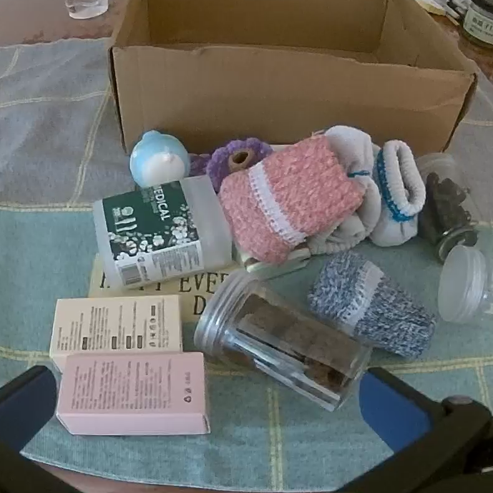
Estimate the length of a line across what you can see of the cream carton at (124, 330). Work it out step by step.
Actual span ≈ 7.9 cm
Opposite edges: (51, 335), (182, 327)
Span in pixels = √((182 − 51)² + (335 − 327)²) = 131 px
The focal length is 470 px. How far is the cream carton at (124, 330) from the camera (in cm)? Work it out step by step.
Depth = focal length × actual span ÷ span in pixels = 470 × 7.9 ÷ 131 = 28.3 cm
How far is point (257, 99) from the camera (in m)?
0.34
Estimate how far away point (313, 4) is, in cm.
46.6
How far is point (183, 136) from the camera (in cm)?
37.1
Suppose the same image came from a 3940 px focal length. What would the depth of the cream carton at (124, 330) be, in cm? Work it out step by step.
Depth = focal length × actual span ÷ span in pixels = 3940 × 7.9 ÷ 131 = 237.6 cm
